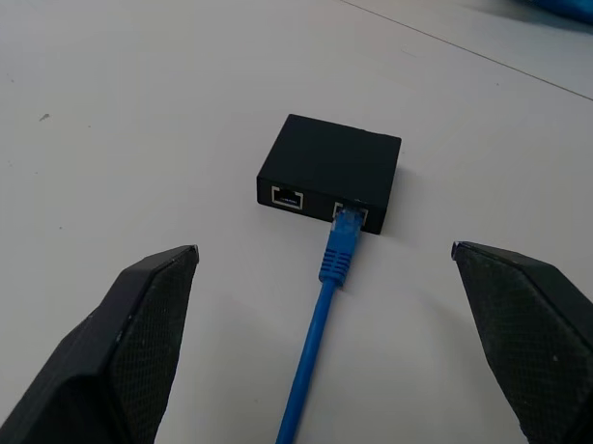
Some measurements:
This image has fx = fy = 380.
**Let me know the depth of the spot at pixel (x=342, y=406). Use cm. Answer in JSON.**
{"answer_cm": 11.6}

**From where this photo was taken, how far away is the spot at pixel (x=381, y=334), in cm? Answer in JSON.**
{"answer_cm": 13.1}

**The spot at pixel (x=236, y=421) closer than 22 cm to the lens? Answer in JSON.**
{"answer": true}

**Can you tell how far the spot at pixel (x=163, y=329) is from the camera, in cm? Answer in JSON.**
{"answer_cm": 7.6}

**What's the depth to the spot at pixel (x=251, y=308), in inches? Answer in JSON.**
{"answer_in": 5.3}

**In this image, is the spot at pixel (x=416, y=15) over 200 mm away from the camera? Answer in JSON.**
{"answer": true}

